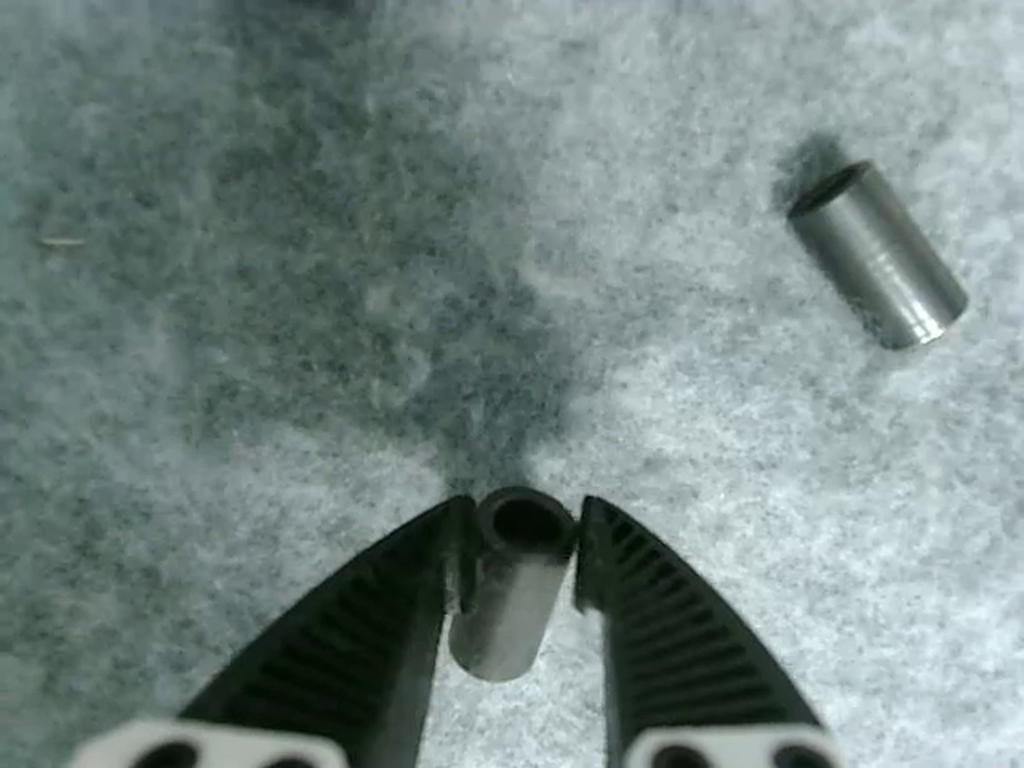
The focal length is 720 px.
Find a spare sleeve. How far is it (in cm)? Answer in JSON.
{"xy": [879, 255], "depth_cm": 13.5}
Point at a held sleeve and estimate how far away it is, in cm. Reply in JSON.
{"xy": [512, 584], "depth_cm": 11.9}
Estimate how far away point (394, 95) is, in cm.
13.3
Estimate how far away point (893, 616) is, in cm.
15.4
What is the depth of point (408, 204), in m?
0.134
